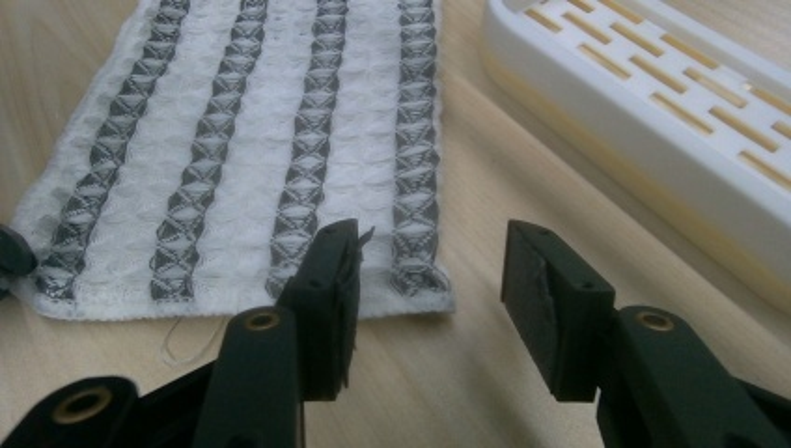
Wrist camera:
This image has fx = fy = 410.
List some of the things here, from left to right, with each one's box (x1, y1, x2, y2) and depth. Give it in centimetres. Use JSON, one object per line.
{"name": "striped white cloth", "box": [11, 0, 453, 319], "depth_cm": 13.3}
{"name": "white plastic drying rack", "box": [481, 0, 791, 314], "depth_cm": 12.9}

